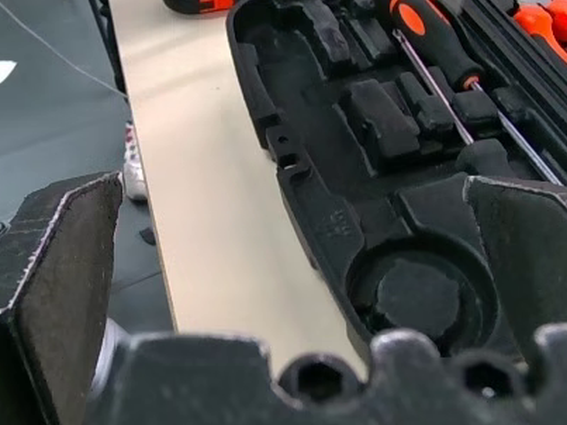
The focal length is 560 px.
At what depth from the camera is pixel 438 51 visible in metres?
0.305

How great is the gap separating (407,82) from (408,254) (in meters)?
0.103

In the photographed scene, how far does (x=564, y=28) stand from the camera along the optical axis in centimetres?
31.3

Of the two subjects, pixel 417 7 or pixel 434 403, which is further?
pixel 417 7

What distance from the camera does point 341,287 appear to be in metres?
0.223

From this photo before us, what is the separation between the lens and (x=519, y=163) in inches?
10.47

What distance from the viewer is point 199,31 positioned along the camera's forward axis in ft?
1.179

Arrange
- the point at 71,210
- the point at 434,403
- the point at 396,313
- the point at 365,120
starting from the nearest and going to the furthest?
the point at 434,403 → the point at 71,210 → the point at 396,313 → the point at 365,120

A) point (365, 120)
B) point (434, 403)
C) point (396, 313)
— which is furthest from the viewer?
point (365, 120)

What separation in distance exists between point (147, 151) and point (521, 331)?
0.243 m

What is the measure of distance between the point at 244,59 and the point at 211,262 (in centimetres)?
11.4

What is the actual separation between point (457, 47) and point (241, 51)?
119 mm

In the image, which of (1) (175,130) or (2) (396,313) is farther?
(1) (175,130)

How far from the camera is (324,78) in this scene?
0.318m

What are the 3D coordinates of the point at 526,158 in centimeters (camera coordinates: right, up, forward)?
(11.5, 2.6, 26.6)

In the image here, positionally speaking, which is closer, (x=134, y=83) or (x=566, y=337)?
(x=566, y=337)

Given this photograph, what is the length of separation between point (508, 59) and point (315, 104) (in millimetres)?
102

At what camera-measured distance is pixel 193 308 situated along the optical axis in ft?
0.810

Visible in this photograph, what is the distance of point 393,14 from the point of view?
331mm

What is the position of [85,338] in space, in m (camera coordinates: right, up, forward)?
(-0.028, -0.018, 0.080)

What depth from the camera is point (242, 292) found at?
25.0 cm

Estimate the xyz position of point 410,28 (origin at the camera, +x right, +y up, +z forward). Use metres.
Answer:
(0.073, 0.106, 0.319)

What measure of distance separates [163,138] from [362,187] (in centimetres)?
11.3
